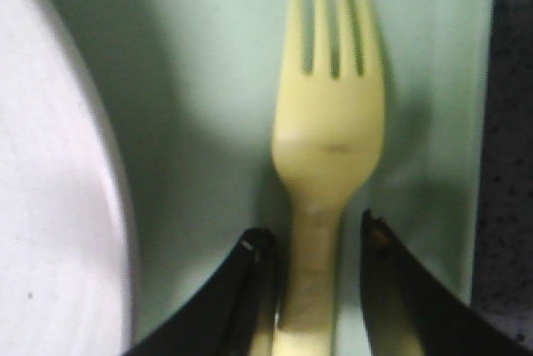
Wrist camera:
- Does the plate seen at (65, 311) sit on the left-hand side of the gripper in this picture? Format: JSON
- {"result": true}
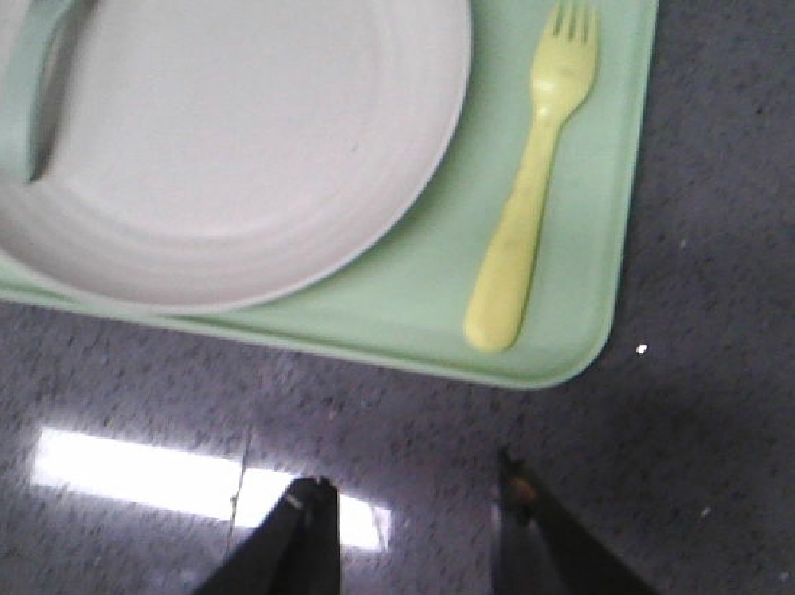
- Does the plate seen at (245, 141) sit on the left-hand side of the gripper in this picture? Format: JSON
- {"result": true}
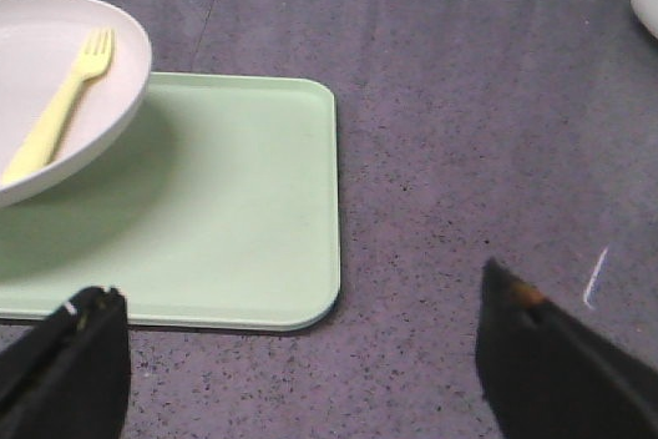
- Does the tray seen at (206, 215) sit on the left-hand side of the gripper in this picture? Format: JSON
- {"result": true}
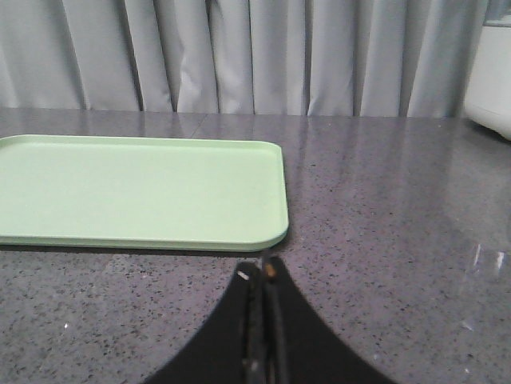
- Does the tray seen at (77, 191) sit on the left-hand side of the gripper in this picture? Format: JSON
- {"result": true}
